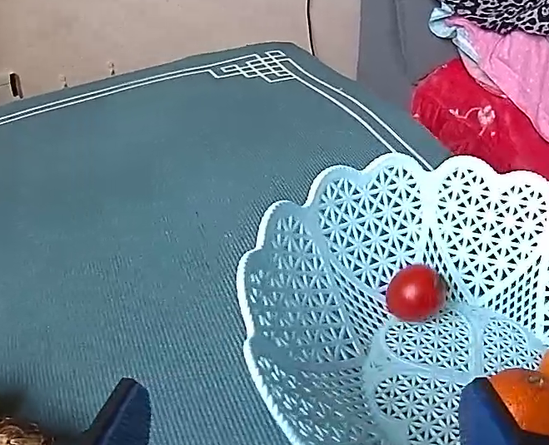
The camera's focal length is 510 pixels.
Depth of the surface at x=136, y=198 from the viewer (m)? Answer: 0.331 metres.
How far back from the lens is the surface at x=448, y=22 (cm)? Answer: 138.3 centimetres.
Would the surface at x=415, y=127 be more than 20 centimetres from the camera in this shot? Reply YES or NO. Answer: YES.
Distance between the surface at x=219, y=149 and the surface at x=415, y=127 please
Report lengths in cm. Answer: 15.5 centimetres.
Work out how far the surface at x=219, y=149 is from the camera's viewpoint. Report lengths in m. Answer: 0.375 metres.
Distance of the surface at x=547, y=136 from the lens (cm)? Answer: 115.3 centimetres.
